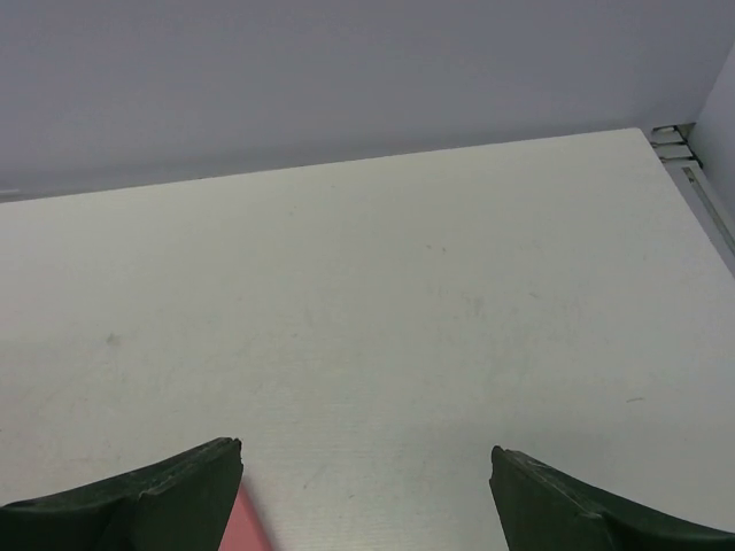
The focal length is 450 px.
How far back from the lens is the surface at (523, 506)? 4.0 inches
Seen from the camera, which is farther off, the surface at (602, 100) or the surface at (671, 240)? The surface at (602, 100)
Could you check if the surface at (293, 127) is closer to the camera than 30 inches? Yep
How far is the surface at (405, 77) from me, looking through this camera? 19.0 inches
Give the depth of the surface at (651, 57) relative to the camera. 18.2 inches
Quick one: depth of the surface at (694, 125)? 19.4 inches
